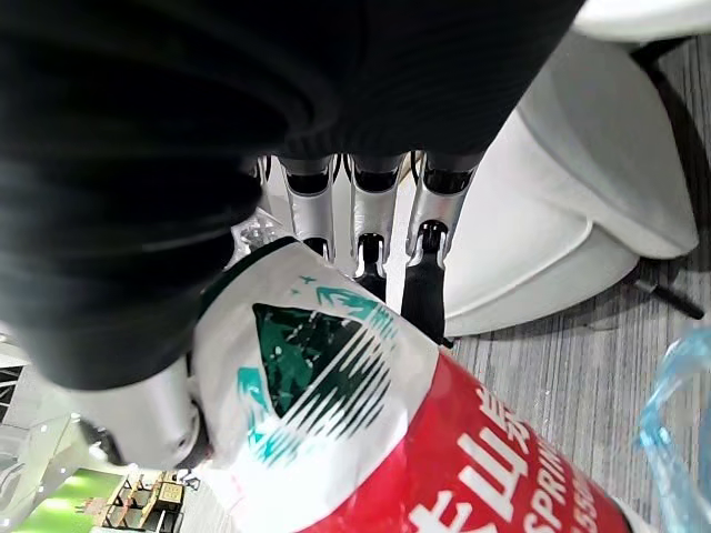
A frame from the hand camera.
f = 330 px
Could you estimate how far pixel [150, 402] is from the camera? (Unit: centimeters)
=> 6.4 cm
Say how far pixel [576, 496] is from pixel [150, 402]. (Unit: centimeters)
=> 8.6 cm
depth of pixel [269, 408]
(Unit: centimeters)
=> 7.0 cm
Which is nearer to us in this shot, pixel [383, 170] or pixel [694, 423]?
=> pixel [383, 170]
